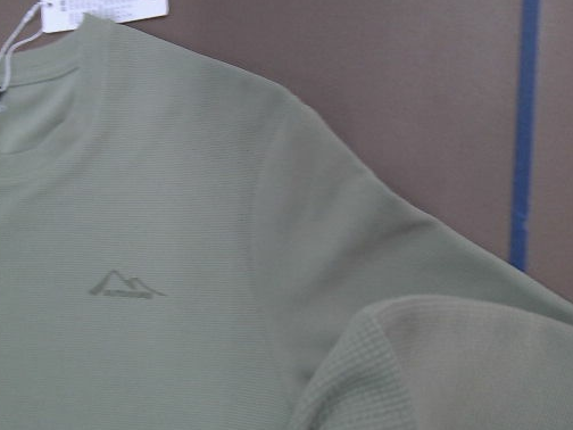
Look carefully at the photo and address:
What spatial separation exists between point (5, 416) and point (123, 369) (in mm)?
101

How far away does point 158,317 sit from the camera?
362mm

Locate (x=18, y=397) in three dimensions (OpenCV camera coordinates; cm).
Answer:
(-19.6, 13.4, 37.1)

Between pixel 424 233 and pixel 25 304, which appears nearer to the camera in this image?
pixel 424 233

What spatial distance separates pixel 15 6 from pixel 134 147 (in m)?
0.152

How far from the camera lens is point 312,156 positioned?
35.3 centimetres

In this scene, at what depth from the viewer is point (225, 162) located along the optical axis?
1.190 ft

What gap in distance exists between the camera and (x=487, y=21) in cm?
34.1

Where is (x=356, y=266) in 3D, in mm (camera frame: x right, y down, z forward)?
(45, 34, 343)

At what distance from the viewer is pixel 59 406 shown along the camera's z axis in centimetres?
36.5

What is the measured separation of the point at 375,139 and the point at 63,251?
23.7 cm

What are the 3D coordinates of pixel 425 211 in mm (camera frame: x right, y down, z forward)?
(88, -2, 339)

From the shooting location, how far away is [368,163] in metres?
0.347

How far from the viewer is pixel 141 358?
0.361 metres

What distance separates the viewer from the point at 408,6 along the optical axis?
350 mm

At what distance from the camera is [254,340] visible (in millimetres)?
350

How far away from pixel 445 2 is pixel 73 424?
0.381m

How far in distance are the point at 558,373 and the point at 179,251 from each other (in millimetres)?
241

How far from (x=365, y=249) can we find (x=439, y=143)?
0.081 m

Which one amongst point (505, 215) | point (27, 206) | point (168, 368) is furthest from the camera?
point (27, 206)

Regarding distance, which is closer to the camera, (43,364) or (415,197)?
(415,197)

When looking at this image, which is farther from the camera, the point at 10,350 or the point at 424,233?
the point at 10,350

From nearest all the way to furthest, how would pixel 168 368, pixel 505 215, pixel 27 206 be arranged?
pixel 505 215 < pixel 168 368 < pixel 27 206
